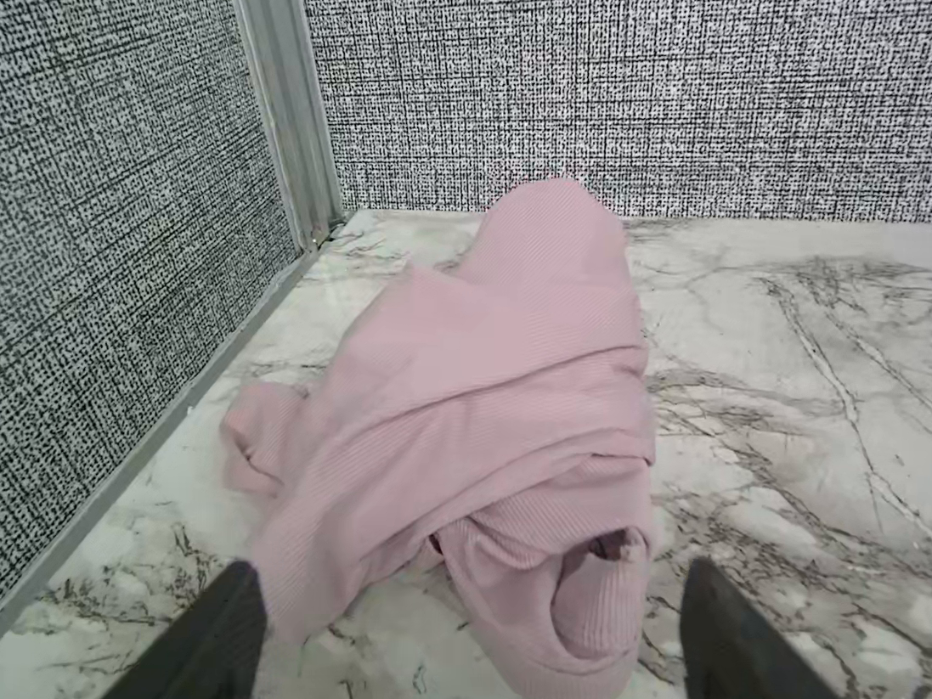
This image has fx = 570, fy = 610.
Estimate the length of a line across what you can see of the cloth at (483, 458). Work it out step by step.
Actual size ≈ 18.7 cm
Opposite edges: (234, 486), (653, 439)
Apparent size = √((653 - 234)² + (486 - 439)²) = 422 px
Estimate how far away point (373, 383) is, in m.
0.226
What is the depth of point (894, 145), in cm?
44.1
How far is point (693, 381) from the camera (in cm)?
30.9
